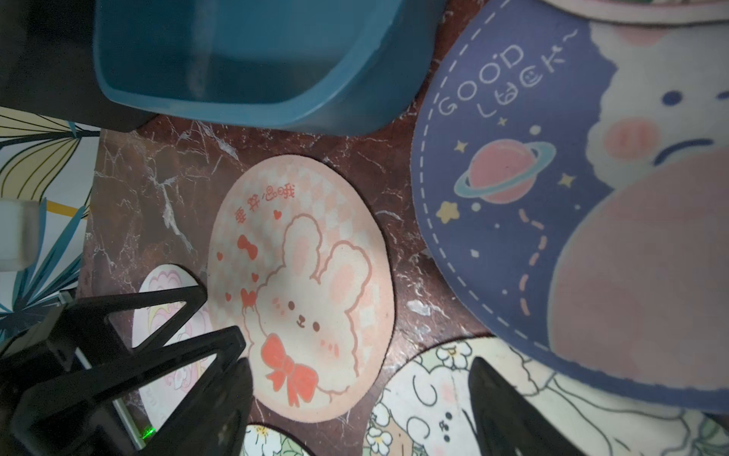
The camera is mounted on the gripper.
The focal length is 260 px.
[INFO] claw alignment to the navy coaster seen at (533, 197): Right by 3 inches / up by 2 inches
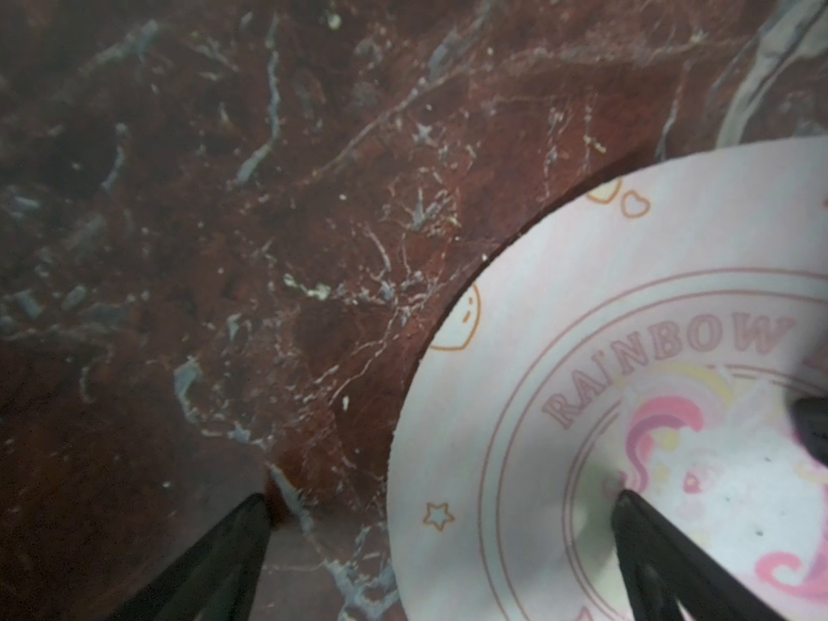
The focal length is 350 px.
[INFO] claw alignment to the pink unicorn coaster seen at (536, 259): Right by 1 inch / up by 2 inches
